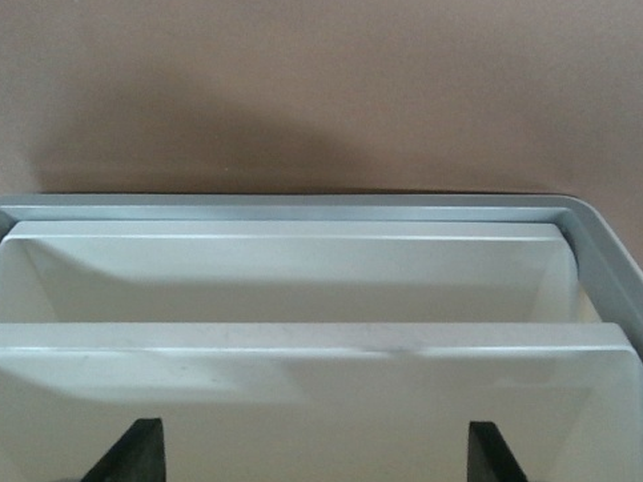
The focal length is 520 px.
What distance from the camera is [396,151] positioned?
0.761ft

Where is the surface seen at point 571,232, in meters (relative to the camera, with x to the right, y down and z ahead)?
(0.113, -0.004, 0.226)

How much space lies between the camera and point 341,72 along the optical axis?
0.696ft

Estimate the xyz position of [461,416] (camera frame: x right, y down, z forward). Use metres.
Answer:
(0.054, 0.067, 0.193)

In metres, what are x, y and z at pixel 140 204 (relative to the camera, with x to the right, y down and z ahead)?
(-0.081, -0.016, 0.238)

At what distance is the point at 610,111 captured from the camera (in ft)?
0.698

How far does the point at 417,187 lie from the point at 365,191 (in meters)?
0.025

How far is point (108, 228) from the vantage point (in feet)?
0.774

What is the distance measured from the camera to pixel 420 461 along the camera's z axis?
212 millimetres

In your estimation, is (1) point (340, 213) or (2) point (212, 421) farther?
(1) point (340, 213)

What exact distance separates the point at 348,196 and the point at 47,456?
0.168 meters

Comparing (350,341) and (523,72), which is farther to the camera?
(523,72)

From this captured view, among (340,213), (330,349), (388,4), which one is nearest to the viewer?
(330,349)

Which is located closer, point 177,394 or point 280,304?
point 177,394

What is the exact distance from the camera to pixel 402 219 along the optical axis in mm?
234

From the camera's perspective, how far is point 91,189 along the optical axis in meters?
0.255

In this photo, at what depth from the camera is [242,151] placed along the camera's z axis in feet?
0.778

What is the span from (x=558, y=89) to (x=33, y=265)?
243mm

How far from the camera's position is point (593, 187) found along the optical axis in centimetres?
23.6

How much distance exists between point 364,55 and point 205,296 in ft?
0.440

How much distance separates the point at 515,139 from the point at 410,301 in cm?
9.0

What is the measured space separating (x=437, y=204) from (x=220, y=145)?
0.333ft

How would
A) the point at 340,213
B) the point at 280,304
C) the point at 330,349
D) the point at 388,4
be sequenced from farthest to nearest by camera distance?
the point at 280,304 → the point at 340,213 → the point at 388,4 → the point at 330,349
